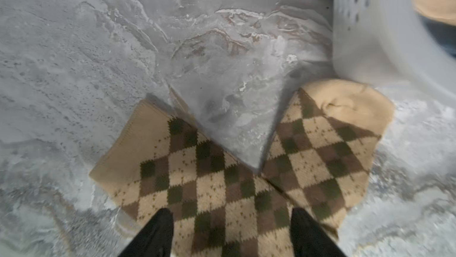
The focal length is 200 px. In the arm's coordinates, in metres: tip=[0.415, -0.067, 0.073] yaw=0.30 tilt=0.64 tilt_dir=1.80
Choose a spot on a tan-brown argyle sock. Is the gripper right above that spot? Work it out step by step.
Tan-brown argyle sock: at (229, 174)
Where the gripper would land: (230, 194)
Error right in the picture ≈ 0.000 m
Error up in the picture ≈ 0.014 m
Picture right, in the arm's axes = (cos(yaw), sin(yaw)) = (cos(0.30), sin(0.30)) = (0.955, 0.296)
Picture up, in the arm's axes = (-sin(yaw), cos(yaw)) = (-0.296, 0.955)
Move = error right × picture right + error up × picture up = 0.000 × (0.955, 0.296) + 0.014 × (-0.296, 0.955) = (-0.004, 0.013) m
New position = tip + move = (0.415, -0.067) + (-0.004, 0.013) = (0.411, -0.054) m
Distance to move = √((-0.004)² + 0.013²) = 0.014 m
Lined up (within 0.02 m)? 0.014 < 0.02, so yes
